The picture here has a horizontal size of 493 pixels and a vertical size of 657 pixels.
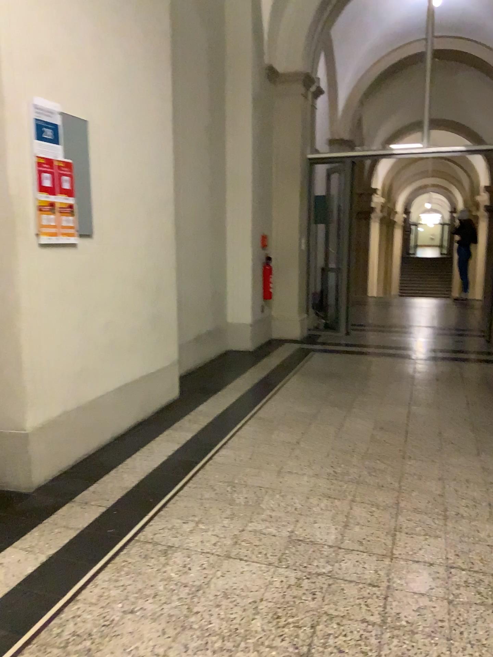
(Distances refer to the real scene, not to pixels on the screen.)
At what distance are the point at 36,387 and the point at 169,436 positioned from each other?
98 cm

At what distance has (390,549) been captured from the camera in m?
2.13

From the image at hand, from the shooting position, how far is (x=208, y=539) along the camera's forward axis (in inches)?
86.7

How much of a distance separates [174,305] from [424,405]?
1.97m

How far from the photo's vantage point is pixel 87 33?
9.40 ft

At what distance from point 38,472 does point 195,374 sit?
222 centimetres

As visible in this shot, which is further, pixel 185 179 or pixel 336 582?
pixel 185 179

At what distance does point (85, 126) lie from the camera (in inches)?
112

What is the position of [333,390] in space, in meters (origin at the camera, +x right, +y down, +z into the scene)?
(0.70, 0.55, 4.32)

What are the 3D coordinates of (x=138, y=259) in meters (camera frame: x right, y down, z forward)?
(-0.69, -0.40, 3.51)

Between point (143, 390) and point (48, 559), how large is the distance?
1682mm

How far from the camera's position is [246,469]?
2.88 m

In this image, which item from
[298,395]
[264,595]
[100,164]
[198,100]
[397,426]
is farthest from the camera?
[198,100]

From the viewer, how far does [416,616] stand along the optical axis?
176 cm

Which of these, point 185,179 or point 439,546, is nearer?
point 439,546

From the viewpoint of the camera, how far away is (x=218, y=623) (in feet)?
5.65

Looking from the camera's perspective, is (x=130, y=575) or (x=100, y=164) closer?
(x=130, y=575)

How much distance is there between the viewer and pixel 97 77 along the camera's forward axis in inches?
117

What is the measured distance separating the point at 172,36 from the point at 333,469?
124 inches

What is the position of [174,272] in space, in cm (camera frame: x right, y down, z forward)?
(-52, -36, 400)

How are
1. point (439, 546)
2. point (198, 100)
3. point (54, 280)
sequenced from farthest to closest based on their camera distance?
1. point (198, 100)
2. point (54, 280)
3. point (439, 546)

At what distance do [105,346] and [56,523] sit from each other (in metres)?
1.14

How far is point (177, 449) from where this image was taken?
3160 mm
